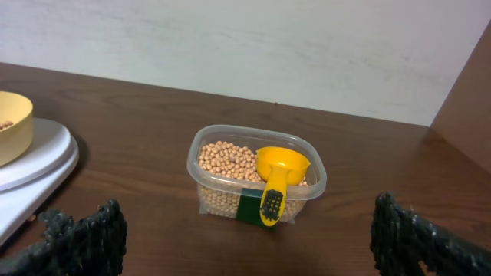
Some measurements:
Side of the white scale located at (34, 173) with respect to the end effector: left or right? Left.
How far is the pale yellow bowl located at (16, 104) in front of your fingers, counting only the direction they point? 21.5 cm.
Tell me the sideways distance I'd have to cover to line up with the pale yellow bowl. 27.7 cm to the left.
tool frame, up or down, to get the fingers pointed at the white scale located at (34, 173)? Down.
